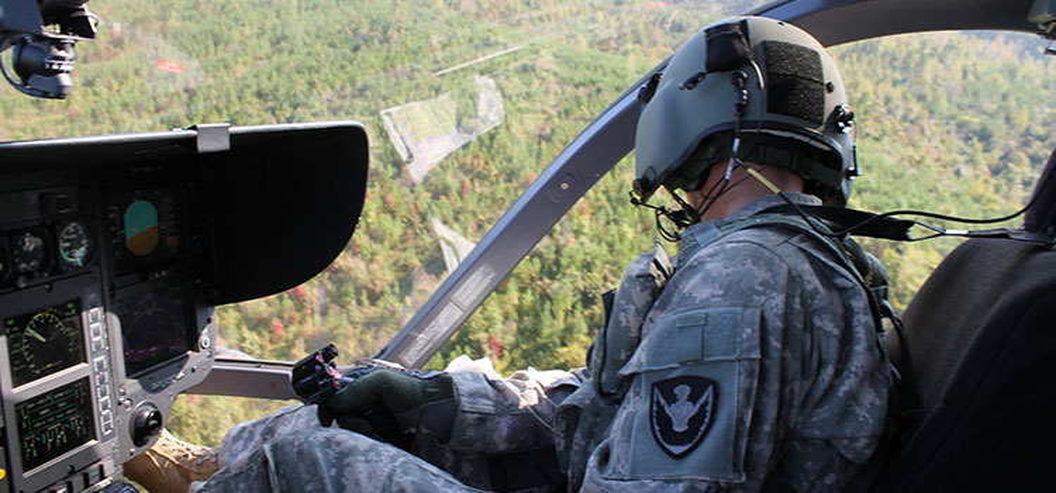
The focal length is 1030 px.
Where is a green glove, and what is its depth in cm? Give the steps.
Location: (393, 406)
Edge pixels: (318, 407), (456, 404)
Span in pixels = √((456 - 318)² + (407 - 404)²) = 138 px
Real span ≈ 19.6 cm
Depth = focal length · real span / span in pixels = 1030 · 19.6 / 138 = 146.3 cm
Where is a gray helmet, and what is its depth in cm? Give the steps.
Location: (746, 110)
Edge pixels: (642, 113), (848, 107)
Span in pixels = √((848 - 642)² + (113 - 107)²) = 206 px
Real span ≈ 24.5 cm
Depth = focal length · real span / span in pixels = 1030 · 24.5 / 206 = 122.5 cm
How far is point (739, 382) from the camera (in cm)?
102.9
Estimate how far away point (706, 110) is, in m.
1.226
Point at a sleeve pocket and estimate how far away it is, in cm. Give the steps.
Location: (689, 399)
Edge pixels: (648, 478), (735, 307)
Span in pixels = √((735 - 648)² + (478 - 307)²) = 192 px
Real span ≈ 19.5 cm
Depth = focal length · real span / span in pixels = 1030 · 19.5 / 192 = 104.6 cm
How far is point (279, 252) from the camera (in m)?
1.664
